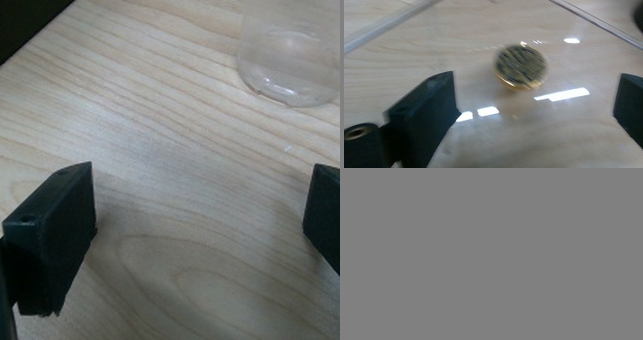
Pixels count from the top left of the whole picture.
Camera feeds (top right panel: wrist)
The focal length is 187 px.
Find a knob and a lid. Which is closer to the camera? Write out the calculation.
Knob: at (521, 66), depth ≈ 11.4 cm
Lid: at (593, 114), depth ≈ 14.1 cm
Compare the depths: 11.4 < 14.1
Closer to the camera: knob
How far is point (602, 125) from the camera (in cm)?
13.7
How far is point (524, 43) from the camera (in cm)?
17.1
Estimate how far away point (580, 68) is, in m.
0.164
